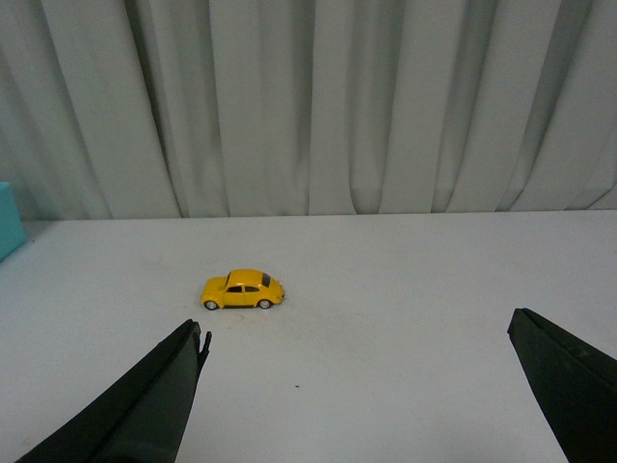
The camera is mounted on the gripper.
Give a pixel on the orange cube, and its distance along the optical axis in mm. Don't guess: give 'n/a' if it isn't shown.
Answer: n/a
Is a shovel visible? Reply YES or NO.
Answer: NO
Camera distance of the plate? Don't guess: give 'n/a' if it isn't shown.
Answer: n/a
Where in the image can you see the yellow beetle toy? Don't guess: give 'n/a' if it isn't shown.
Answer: (243,290)
